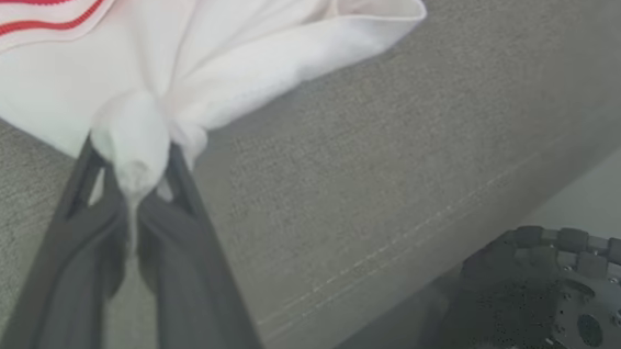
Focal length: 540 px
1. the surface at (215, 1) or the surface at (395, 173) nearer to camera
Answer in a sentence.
Of the surface at (215, 1) and the surface at (395, 173), the one in front from the camera's view is the surface at (215, 1).
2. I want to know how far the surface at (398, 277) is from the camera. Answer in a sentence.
The surface at (398, 277) has a depth from the camera of 24.8 centimeters.
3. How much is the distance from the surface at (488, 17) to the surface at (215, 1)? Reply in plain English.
Straight-line distance, the surface at (488, 17) to the surface at (215, 1): 16.7 centimeters.
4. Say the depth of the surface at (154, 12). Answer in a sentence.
The estimated depth of the surface at (154, 12) from the camera is 15.0 centimeters.
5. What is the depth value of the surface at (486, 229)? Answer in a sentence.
The photo places the surface at (486, 229) at a depth of 28.1 centimeters.
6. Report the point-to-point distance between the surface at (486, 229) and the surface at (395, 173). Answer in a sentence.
Measured point to point, the surface at (486, 229) and the surface at (395, 173) are 6.3 centimeters apart.
